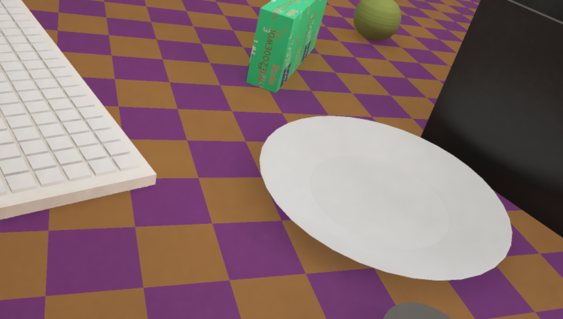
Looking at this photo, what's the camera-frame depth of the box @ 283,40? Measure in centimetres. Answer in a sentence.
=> The box @ 283,40 sits about 56.8 centimetres away.
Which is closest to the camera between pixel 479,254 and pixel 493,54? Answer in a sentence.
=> That's pixel 479,254.
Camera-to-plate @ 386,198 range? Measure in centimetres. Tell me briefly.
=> Approximately 46.8 centimetres.
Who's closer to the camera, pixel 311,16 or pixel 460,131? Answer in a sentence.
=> The closer one is pixel 460,131.
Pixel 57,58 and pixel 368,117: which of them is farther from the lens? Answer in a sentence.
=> Pixel 368,117 is the more distant one.
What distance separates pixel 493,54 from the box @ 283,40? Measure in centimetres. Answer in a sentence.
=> My estimate is 21.5 centimetres.
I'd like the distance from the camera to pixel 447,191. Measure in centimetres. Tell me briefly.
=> About 49.4 centimetres from the camera.
